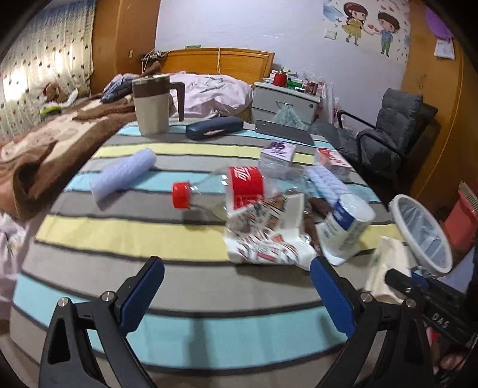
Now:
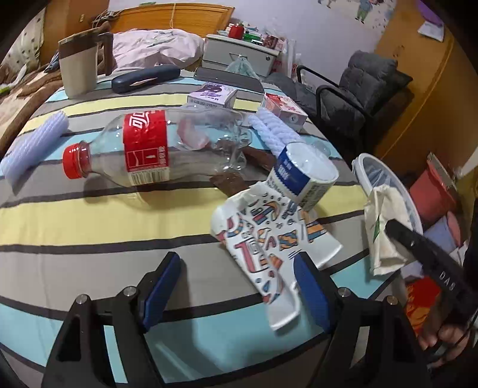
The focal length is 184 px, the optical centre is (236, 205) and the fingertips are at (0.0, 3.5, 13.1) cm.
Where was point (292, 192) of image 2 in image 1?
[343, 229]
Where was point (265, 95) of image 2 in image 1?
[317, 150]
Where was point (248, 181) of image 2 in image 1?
[313, 222]
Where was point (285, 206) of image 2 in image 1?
[338, 240]
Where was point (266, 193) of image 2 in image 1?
[326, 231]
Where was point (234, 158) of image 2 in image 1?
[304, 205]
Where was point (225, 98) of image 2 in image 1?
[289, 156]
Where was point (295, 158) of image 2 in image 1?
[345, 205]
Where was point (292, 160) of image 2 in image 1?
[344, 207]
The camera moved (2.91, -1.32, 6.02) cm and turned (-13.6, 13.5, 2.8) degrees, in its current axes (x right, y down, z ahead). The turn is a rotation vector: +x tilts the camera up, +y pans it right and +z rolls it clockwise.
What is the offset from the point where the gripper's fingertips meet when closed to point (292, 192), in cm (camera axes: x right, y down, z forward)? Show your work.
In image 1: (343, 229)
Lens distortion: too large to triangulate
Estimated depth ≈ 12.8 cm
Right of the camera = (x - centre x) · depth / focal length = (292 - 236) · 12.8 / 184 = 3.9 cm
Down from the camera = (y - centre y) · depth / focal length = (192 - 205) · 12.8 / 184 = -0.9 cm
Offset = (right, down, depth) - fingertips = (3.9, -0.9, 12.8) - (0.0, 3.5, 13.1) = (3.9, -4.4, -0.3) cm
If I closed now, would that point be between the fingertips? no
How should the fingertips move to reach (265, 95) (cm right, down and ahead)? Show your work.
In image 1: (317, 150)
Lens distortion: too large to triangulate
Estimated depth ≈ 26.3 cm
Right of the camera ≈ 4.8 cm
Down from the camera ≈ -18.3 cm
Offset = (right, down, depth) - fingertips = (4.8, -18.3, 26.3) - (0.0, 3.5, 13.1) = (4.8, -21.8, 13.2) cm
If I closed now, would that point be between the fingertips? no
